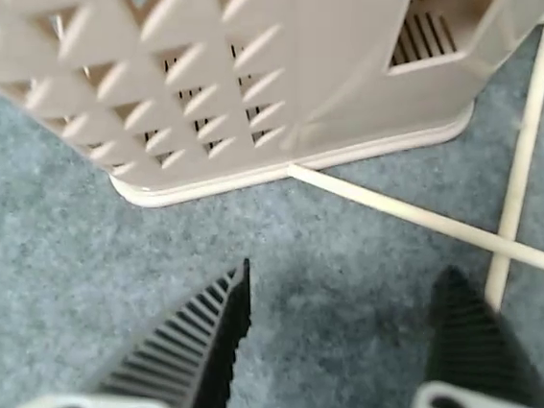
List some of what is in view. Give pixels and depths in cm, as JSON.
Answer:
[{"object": "beige slotted plastic basket", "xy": [295, 81], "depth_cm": 12.0}]

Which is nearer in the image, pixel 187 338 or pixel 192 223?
pixel 187 338

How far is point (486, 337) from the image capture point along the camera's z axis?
0.302ft

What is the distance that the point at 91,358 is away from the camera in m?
0.157

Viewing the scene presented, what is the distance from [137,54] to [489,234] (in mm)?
131

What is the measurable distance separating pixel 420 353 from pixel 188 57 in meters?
0.120

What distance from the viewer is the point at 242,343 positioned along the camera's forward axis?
154mm

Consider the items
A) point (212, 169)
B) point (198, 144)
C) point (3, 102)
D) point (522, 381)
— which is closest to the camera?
point (522, 381)

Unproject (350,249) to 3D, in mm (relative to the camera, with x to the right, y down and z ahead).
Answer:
(29, 17, 160)

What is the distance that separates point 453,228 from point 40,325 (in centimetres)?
15.5

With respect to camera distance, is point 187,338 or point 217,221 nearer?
point 187,338

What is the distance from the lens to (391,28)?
0.103 m

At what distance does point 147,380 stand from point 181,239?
0.284 feet

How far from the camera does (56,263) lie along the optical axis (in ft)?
0.551

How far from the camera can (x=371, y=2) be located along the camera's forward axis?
94mm

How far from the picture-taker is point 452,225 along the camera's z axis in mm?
158

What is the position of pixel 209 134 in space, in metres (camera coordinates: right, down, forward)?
(-0.019, -0.022, 0.135)

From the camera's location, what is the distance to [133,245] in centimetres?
16.7
